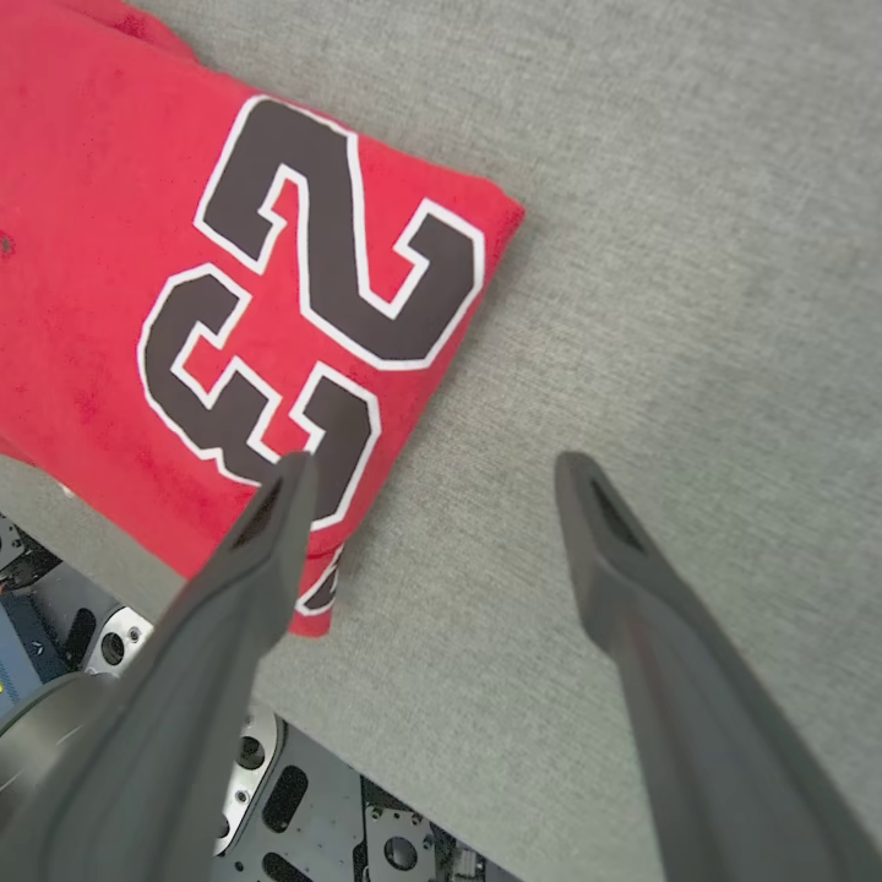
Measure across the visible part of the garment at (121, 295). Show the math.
Real size ≈ 13.5 cm
Opposite edges: (38, 466), (228, 77)
Apparent size = sqrt((228 - 38)^2 + (466 - 77)^2) = 433 px
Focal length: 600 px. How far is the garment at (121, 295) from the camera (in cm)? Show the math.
Depth = focal length * real size / apparent size = 600 * 13.5 / 433 = 18.7 cm
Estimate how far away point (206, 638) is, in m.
0.071
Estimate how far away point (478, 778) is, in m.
0.200
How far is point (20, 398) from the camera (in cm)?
19.6
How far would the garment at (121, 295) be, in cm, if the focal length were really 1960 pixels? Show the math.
Depth = focal length * real size / apparent size = 1960 * 13.5 / 433 = 61.1 cm
